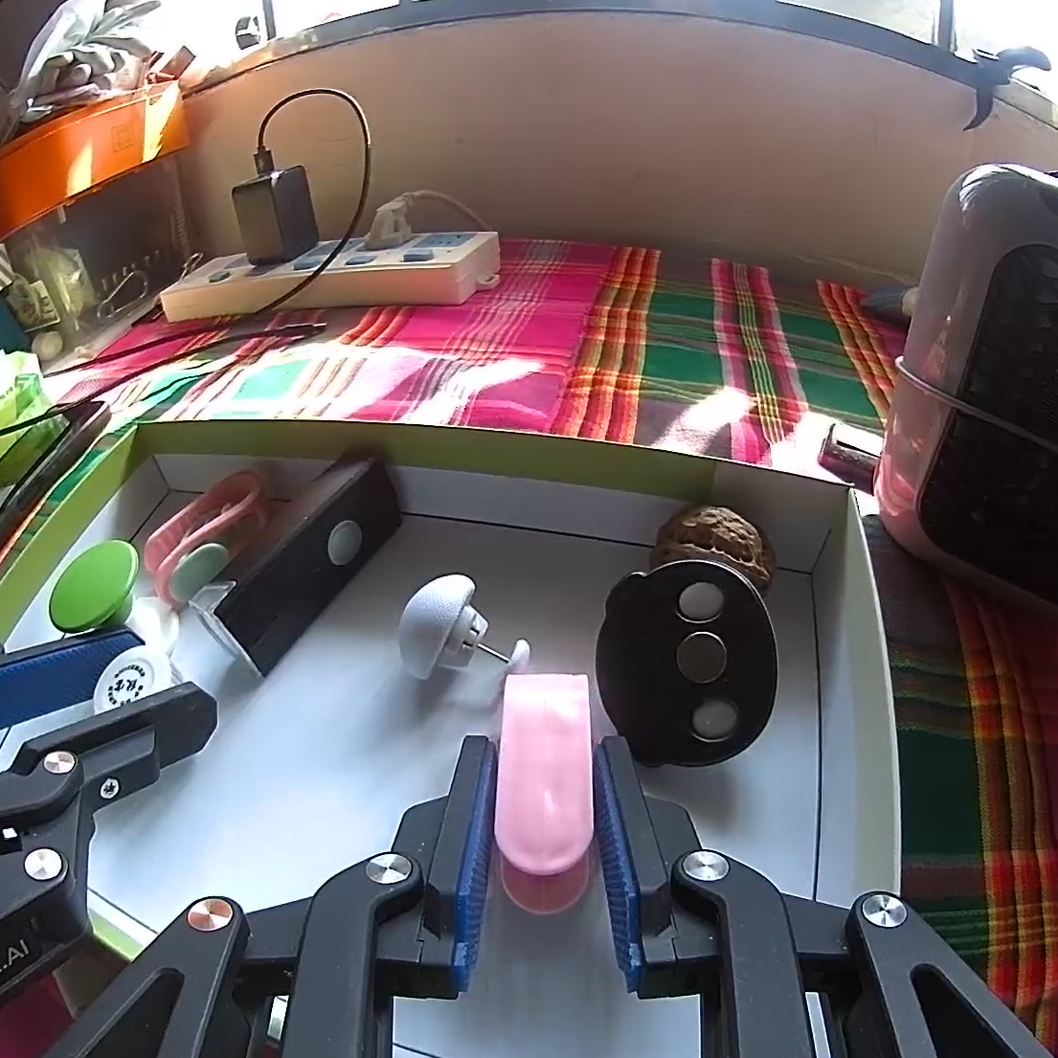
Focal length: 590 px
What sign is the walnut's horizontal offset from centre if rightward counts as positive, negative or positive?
Positive.
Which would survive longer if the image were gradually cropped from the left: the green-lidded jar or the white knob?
The white knob.
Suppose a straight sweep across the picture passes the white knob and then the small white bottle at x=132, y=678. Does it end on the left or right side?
Left.
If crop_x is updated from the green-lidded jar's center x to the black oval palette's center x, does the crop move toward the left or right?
Right.
